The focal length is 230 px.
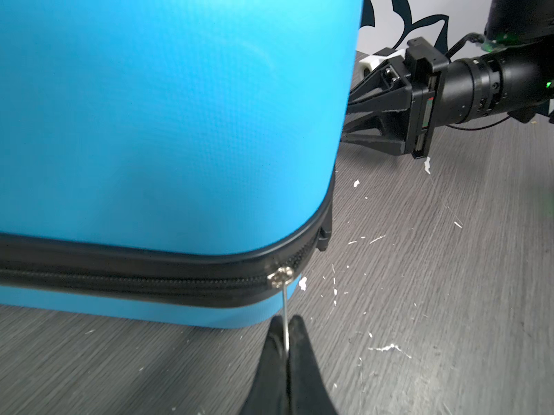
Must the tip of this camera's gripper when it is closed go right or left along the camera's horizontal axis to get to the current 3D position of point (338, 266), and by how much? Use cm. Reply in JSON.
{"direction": "right", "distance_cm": 5.6}

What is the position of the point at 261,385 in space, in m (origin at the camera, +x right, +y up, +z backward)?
(-0.004, -0.043, -0.062)

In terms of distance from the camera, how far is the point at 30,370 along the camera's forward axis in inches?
6.46

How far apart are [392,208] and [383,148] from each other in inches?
2.50

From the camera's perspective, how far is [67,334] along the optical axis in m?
0.18

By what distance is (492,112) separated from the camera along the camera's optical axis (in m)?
0.22

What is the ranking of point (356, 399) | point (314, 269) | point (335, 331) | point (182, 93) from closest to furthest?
1. point (182, 93)
2. point (356, 399)
3. point (335, 331)
4. point (314, 269)

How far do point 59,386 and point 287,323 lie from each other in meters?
0.18

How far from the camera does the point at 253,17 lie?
0.05 m

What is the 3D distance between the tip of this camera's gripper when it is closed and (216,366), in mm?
102

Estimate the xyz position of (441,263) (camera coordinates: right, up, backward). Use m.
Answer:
(0.160, -0.050, -0.223)

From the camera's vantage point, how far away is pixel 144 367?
16.7cm

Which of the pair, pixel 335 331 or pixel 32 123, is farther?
pixel 335 331

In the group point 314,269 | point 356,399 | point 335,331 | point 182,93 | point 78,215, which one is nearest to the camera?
point 182,93

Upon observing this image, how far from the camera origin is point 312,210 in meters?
0.10

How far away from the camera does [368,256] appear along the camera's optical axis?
0.736ft

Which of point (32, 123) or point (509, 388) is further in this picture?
point (509, 388)

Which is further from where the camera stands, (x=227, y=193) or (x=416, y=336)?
(x=416, y=336)

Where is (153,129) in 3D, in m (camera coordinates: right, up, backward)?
(-0.032, 0.019, -0.061)

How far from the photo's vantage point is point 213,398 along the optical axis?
15.8 centimetres

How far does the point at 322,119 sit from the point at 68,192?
83mm

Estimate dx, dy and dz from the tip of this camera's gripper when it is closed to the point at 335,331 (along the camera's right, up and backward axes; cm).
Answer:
(4.4, -4.3, -8.9)

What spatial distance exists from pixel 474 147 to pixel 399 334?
308 mm

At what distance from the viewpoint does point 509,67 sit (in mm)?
196

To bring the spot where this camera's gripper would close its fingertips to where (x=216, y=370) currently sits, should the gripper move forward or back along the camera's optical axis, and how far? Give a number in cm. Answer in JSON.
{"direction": "forward", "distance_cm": 7.2}

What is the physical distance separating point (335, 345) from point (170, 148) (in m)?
0.18
